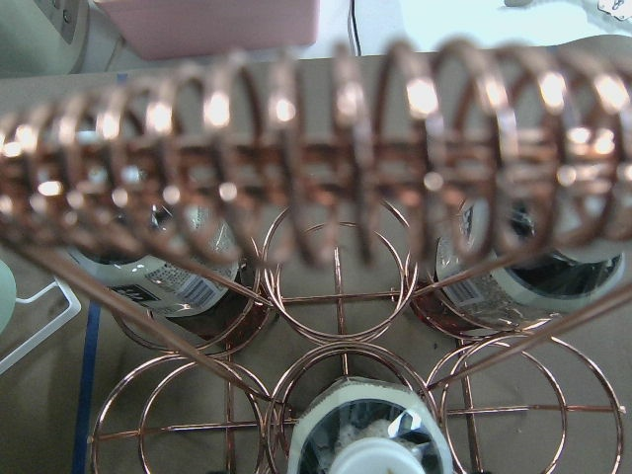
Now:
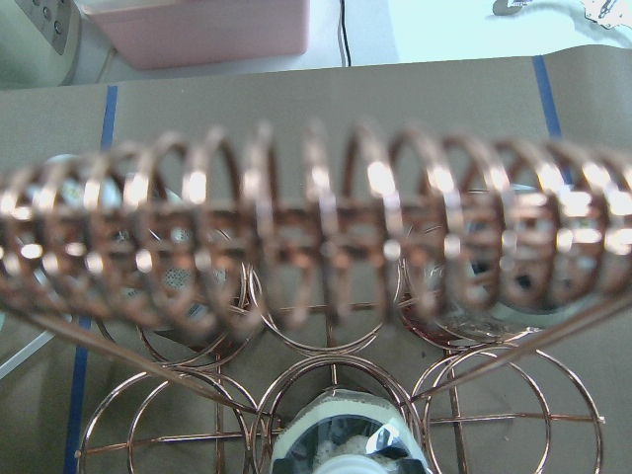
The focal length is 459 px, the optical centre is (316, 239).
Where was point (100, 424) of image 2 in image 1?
[113, 409]
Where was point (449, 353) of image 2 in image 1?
[462, 343]
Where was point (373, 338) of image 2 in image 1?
[387, 327]
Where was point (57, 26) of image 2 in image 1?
[66, 14]
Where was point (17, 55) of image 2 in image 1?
[25, 44]
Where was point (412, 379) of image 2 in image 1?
[425, 370]
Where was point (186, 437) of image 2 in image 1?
[196, 427]
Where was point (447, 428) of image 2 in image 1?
[460, 420]
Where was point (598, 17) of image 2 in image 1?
[612, 8]
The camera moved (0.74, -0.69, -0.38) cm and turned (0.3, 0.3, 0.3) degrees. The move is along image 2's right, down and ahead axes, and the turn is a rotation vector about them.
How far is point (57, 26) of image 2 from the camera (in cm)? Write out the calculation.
In image 1: (66, 14)
Lens distortion: small
With the camera's turn undone = (66, 14) rotated by (-0.3, -0.3, -0.3) degrees = (62, 18)
Shift in y = 18 - 26 = -8 px, too small to triangulate
Depth ~ 51.0 cm
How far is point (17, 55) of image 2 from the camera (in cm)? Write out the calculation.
In image 1: (25, 44)
Lens distortion: small
With the camera's turn undone = (25, 44) rotated by (-0.3, -0.3, -0.3) degrees = (21, 48)
Shift in y = 48 - 55 = -7 px, too small to triangulate
Depth ~ 48.1 cm
